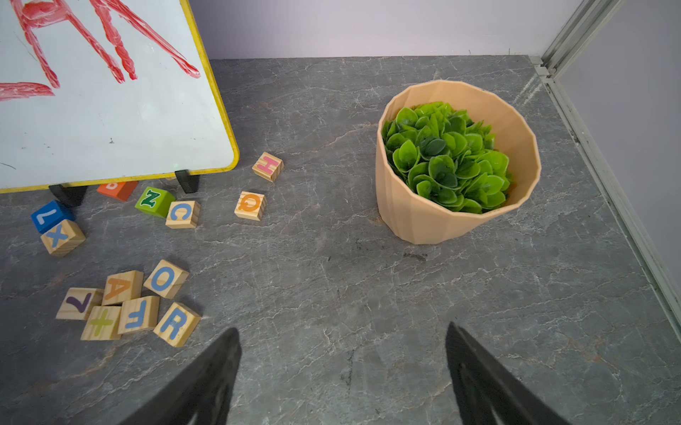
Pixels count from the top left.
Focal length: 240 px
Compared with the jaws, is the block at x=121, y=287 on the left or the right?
left
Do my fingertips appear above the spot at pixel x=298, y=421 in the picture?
yes
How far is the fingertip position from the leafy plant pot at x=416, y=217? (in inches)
5.3 inches
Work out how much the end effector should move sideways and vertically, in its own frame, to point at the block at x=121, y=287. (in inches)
9.5 inches left, 3.9 inches down
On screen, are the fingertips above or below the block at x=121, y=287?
below
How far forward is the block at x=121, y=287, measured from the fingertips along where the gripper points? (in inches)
5.1 inches
